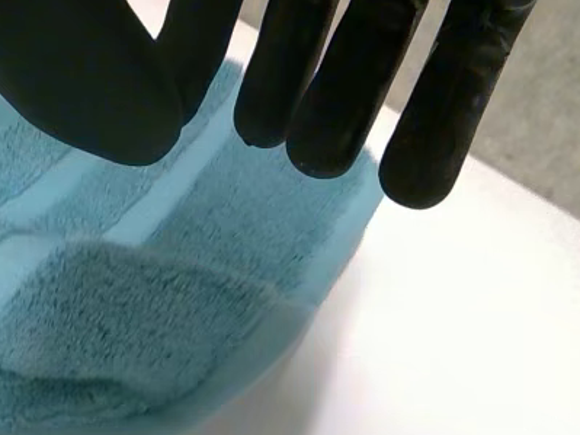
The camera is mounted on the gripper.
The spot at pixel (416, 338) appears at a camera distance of 0.299 m.
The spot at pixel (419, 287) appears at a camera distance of 0.343 m.
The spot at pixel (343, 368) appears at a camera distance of 0.253 m.
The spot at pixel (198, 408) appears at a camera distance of 0.201 m.
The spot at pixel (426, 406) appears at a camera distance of 0.262 m.
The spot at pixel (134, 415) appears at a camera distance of 0.188 m.
